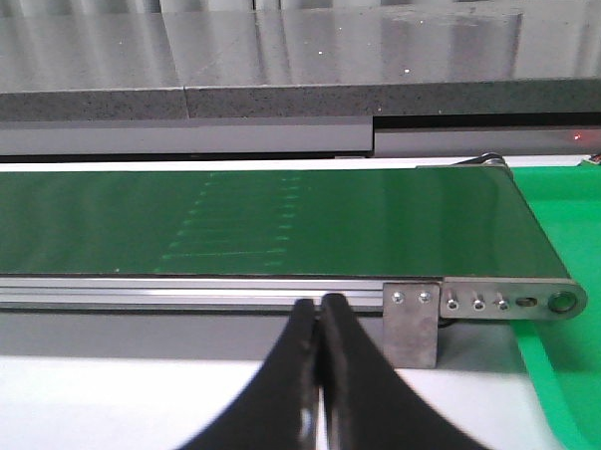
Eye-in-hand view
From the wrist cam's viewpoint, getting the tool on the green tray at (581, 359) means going down.
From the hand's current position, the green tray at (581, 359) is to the right.
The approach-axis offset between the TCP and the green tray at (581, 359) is 16.3cm.
